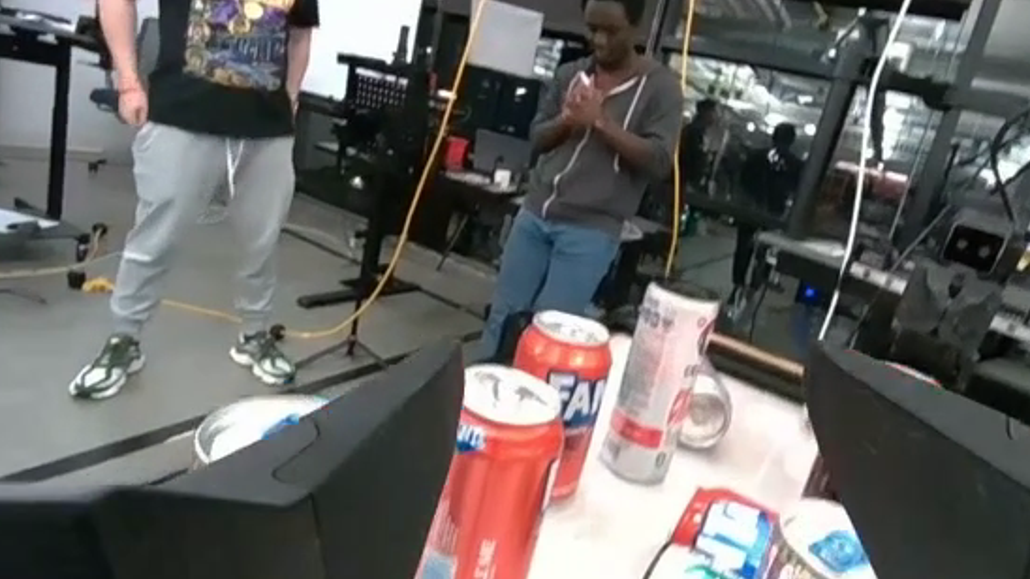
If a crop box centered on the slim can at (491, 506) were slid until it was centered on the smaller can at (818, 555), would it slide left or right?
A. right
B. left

A.

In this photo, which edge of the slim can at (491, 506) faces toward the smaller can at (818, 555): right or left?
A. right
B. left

A.

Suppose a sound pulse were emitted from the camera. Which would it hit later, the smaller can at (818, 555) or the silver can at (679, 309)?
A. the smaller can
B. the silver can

B.

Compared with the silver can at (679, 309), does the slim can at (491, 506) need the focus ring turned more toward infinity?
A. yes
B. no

B.

